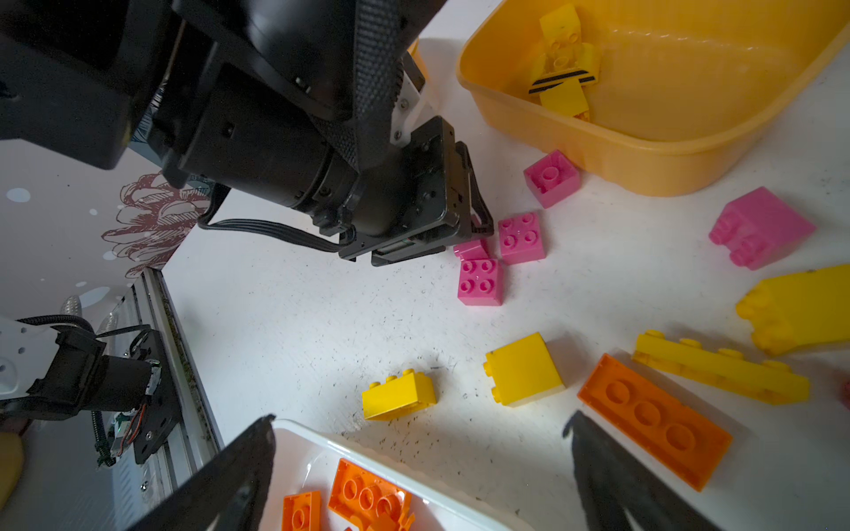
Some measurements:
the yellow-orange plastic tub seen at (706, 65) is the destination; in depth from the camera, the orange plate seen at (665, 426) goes farther
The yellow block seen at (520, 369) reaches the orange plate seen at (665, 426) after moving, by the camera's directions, 2.7 inches right, 0.8 inches down and 1.1 inches back.
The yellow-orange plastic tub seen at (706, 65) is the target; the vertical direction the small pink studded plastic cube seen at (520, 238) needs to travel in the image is up.
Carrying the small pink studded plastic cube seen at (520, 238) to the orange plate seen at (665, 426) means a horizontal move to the right in the frame.
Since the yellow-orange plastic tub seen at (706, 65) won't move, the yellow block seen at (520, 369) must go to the right in the image to meet it.
